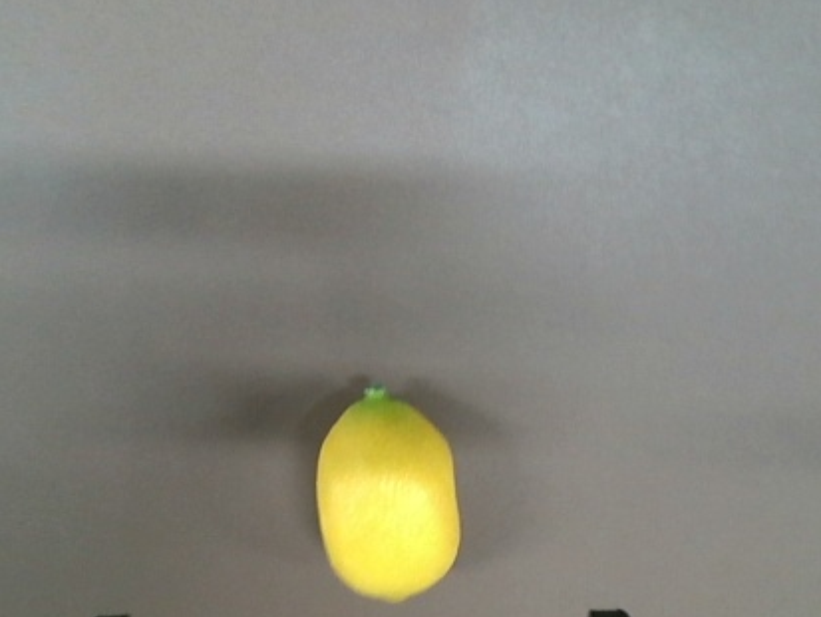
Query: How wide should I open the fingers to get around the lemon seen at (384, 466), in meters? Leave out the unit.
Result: 0.055
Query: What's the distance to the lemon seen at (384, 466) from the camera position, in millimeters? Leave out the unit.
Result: 300
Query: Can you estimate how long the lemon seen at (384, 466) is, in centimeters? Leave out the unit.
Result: 8.8
